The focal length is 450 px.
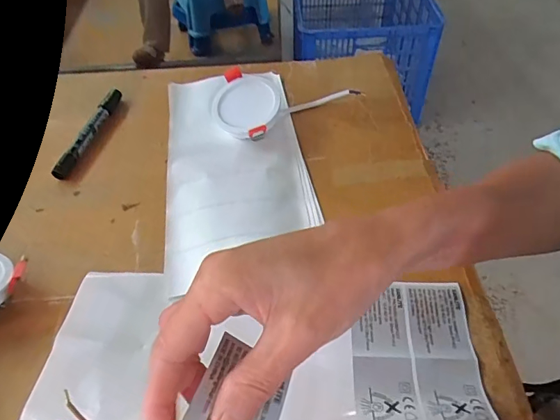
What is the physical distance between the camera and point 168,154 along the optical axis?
18.18 inches

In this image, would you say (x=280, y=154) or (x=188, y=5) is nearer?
(x=280, y=154)

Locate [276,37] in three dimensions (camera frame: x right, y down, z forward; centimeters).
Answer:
(-1.7, -84.6, 219.1)

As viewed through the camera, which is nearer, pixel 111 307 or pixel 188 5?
pixel 111 307

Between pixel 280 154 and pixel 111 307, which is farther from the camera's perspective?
pixel 280 154

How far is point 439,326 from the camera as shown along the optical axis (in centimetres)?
32.6

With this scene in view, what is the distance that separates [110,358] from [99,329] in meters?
0.03

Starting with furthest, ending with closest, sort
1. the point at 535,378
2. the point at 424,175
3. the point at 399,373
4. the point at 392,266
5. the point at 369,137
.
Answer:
the point at 535,378, the point at 369,137, the point at 424,175, the point at 399,373, the point at 392,266

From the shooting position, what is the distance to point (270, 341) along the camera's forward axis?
18.7 cm

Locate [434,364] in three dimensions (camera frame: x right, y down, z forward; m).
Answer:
(0.105, 0.106, 0.304)

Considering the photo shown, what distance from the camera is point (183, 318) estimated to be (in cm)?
18.9

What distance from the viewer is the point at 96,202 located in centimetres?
42.8

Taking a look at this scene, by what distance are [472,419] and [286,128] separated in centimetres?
32.8

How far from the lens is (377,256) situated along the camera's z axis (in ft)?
0.65

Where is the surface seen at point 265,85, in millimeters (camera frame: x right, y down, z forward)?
(-16, -133, 475)

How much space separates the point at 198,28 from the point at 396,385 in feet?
7.55

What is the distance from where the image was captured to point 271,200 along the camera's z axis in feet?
1.34

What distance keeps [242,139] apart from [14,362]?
0.28 metres

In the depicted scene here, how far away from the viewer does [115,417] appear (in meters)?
0.28

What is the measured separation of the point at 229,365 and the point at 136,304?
0.16 metres

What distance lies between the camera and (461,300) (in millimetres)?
336

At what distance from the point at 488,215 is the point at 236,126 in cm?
27.9

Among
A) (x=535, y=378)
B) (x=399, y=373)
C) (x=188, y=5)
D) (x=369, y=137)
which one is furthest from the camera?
(x=188, y=5)
